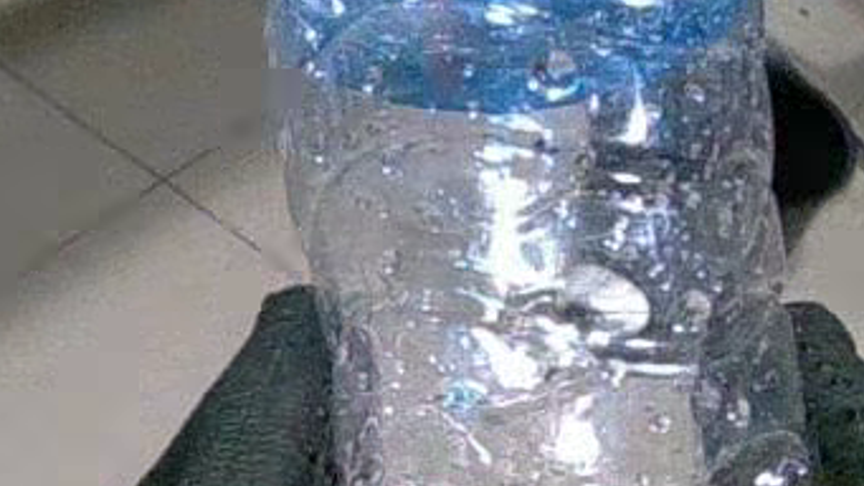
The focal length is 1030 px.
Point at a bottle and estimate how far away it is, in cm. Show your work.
Pixel: (528, 170)
Endpoints: (296, 221), (771, 185)
Span in pixels = sqrt((771 - 296)^2 + (221 - 185)^2) = 476 px
Actual span ≈ 4.2 cm
Depth = focal length * actual span / span in pixels = 1030 * 4.2 / 476 = 9.1 cm
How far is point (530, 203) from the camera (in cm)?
8.3
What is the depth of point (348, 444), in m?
0.08
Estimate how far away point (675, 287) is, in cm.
8.3
